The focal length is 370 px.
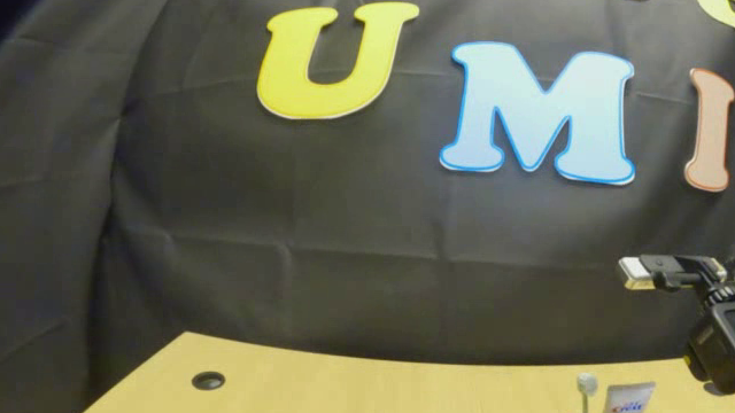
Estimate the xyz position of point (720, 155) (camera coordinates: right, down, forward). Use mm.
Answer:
(816, -194, 576)

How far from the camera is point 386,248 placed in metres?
0.784

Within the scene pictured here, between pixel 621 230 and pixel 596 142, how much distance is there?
232 millimetres

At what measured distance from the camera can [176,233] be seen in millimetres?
855

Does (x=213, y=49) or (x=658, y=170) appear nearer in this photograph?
(x=658, y=170)

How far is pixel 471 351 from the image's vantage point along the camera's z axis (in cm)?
74.2

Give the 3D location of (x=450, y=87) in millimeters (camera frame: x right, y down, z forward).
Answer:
(167, -307, 774)

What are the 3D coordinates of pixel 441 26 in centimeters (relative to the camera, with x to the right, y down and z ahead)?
(13.8, -49.6, 78.0)

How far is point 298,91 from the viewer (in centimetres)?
82.1

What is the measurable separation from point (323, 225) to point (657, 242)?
76.1cm

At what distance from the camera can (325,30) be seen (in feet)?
2.697

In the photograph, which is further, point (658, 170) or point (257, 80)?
point (257, 80)

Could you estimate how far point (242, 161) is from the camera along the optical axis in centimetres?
83.2

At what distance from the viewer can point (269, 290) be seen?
2.700 feet

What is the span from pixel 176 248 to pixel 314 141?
0.460 metres

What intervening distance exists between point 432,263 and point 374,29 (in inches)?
25.27

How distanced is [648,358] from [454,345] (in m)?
0.514

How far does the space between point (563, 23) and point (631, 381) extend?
0.961m

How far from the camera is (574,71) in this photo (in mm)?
698

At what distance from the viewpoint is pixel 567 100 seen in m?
0.703
